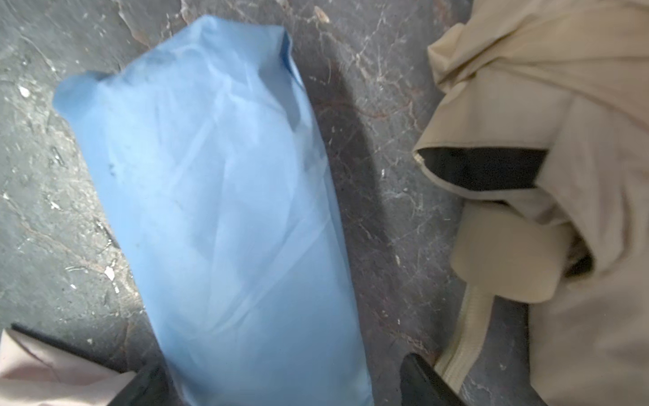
> How much distance separates the camera from the surface at (268, 232) in inches? No need to be exact.
Around 3 in
> How far is the surface at (388, 51) from where the picture was taken in inches? No need to be exact.
Around 5 in
> The surface at (28, 329) is how far from the camera in inches? No need to be exact.
Around 4 in
> How far does the camera sit from the surface at (215, 224) in inches? No need to be exact.
Around 3 in
> Please determine how far apart the surface at (388, 51) and the surface at (206, 68) are. Use inches. No need to be exact.
Around 3 in
> Find the real distance, not the image one, between the surface at (28, 329) and the surface at (231, 73). Use inches. No need to be exact.
Around 5 in
